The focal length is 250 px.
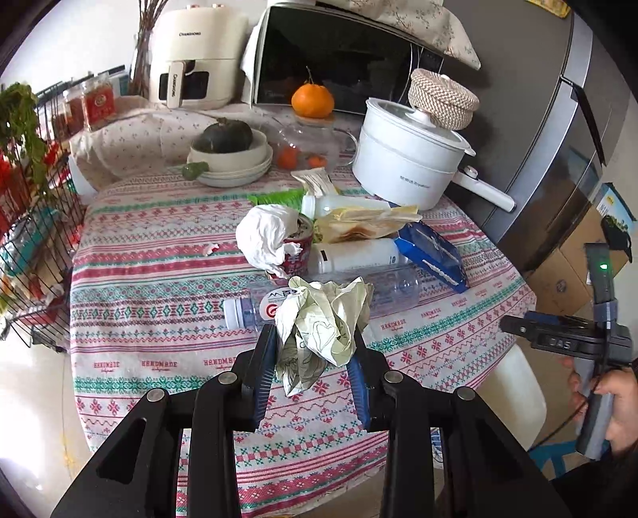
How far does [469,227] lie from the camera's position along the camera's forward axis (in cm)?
48.5

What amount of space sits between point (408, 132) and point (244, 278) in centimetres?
34.5

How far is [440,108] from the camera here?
0.361 m

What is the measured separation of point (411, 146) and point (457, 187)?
1.323ft

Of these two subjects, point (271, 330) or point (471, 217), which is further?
point (471, 217)

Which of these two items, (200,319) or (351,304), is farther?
(200,319)

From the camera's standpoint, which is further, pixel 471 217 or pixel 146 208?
pixel 471 217

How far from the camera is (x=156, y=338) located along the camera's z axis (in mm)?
220

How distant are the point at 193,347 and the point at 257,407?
0.196 metres

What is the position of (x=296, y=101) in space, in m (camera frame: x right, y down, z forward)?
(-0.029, -0.301, 0.366)

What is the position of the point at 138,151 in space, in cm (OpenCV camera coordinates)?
(-39.5, -26.8, 40.6)

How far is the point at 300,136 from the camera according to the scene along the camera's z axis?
0.423 metres

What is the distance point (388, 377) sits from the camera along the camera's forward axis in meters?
0.074

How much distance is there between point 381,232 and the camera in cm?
29.3

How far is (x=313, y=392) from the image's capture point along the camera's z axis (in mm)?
223

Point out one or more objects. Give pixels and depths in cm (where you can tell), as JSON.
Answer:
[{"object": "crumpled pale-green printed paper wad", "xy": [321, 323], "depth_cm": 10.0}, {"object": "white tissue", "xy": [267, 235], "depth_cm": 23.1}, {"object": "clear plastic bottle", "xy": [394, 291]}]

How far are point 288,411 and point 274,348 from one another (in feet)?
0.478

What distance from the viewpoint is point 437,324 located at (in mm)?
307
